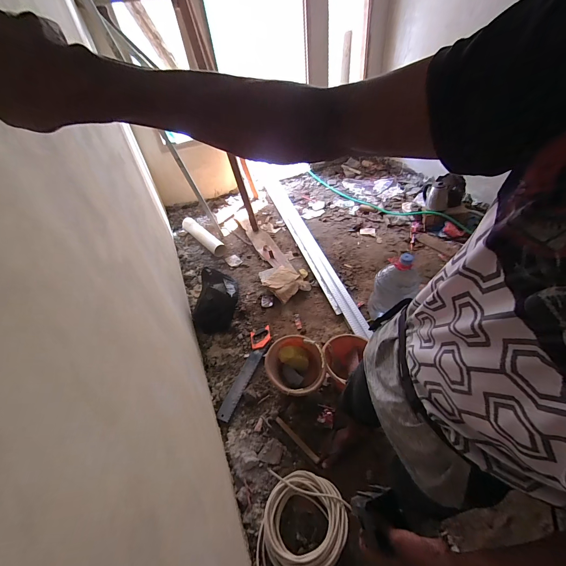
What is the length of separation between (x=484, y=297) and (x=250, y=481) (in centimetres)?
125.8

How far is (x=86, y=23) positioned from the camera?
5.158 feet

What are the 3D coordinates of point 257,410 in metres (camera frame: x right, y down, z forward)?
(-0.130, 0.641, 1.422)

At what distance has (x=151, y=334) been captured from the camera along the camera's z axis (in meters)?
0.799

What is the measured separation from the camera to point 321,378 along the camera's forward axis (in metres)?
1.291

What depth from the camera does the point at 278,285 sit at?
1.900 m

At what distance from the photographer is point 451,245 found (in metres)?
2.066

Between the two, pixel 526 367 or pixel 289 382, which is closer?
pixel 526 367

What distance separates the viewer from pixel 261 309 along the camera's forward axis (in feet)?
6.151

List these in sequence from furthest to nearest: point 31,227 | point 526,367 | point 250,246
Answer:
point 250,246
point 31,227
point 526,367

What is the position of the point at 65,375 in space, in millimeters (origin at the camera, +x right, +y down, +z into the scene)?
(-278, 119, 361)

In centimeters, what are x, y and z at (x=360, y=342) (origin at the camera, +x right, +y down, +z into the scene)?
(38.8, 29.7, 141.4)

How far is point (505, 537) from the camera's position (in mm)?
958

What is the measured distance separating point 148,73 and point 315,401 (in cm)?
138.9

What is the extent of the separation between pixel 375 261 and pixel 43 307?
1.999 metres

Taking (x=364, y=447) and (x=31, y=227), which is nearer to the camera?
(x=31, y=227)

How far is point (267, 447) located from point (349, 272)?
48.95 inches

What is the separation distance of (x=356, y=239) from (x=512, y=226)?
2.146 meters

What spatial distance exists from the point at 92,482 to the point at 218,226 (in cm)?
248.9

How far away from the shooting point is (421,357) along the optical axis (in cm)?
40.2

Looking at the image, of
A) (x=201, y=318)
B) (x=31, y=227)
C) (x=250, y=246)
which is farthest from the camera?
(x=250, y=246)

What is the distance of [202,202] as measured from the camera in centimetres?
269.6
